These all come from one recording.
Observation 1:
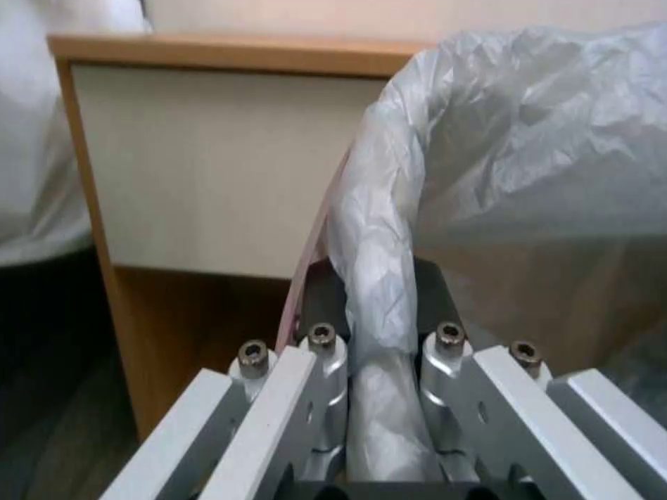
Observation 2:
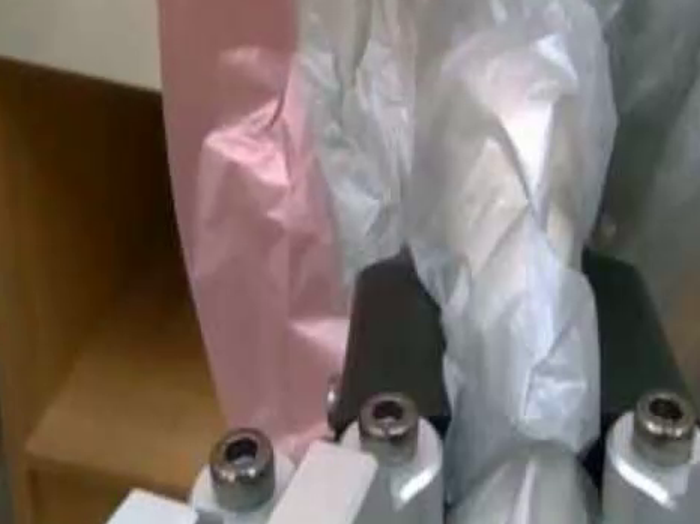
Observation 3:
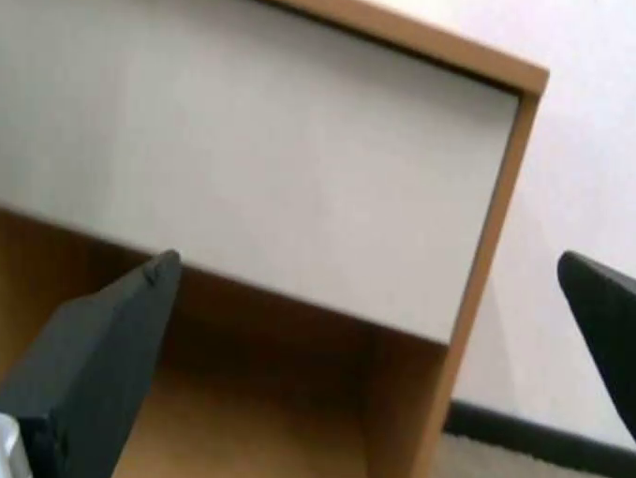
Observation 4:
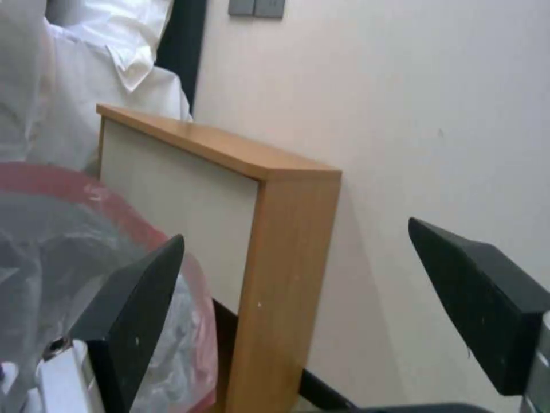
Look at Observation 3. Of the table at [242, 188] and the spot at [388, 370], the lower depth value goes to the table at [242, 188].
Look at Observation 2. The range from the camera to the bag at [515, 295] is 99 mm.
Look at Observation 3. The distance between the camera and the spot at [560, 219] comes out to 672 mm.
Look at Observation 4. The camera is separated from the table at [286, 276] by 483 mm.
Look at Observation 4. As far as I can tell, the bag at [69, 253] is 270 mm from the camera.
